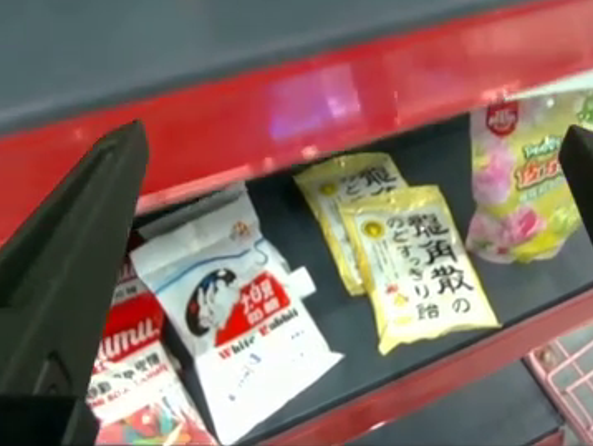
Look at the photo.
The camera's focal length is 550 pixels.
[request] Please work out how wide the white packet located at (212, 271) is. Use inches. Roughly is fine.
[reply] 5
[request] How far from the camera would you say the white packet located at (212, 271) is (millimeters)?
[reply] 567
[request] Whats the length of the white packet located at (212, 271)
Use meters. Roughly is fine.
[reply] 0.21
